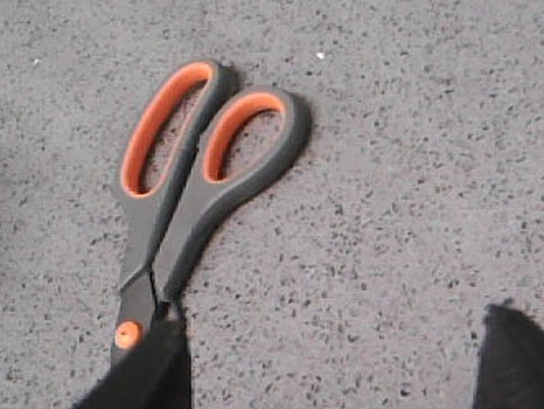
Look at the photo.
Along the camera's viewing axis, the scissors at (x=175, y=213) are 30.8 centimetres out.
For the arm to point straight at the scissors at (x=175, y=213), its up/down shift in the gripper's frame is 5.8 centimetres down.
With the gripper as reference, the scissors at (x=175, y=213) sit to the left.
